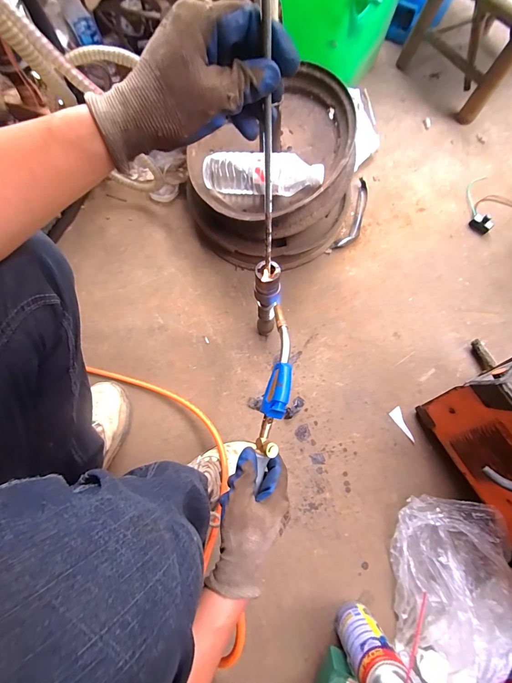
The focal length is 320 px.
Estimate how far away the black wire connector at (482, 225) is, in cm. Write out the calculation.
Edges: (471, 218), (489, 231)
True size: about 5.3 cm
Apparent size = sqrt((489 - 471)^2 + (231 - 218)^2) = 22 px
Distance = focal length * true size / apparent size = 320 * 5.3 / 22 = 77.1 cm
